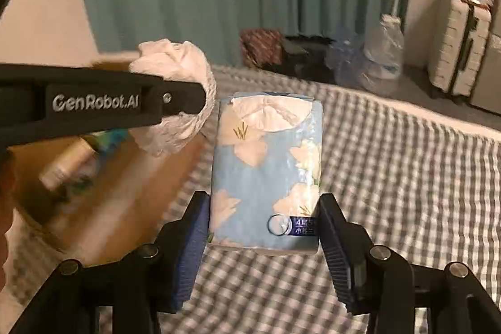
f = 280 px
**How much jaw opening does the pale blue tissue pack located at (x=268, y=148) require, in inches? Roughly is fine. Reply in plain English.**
From the image, the width of the pale blue tissue pack located at (x=268, y=148) is estimated at 2 inches.

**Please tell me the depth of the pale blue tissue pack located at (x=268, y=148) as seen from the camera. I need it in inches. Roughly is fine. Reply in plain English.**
The distance from the camera to the pale blue tissue pack located at (x=268, y=148) is 5 inches.

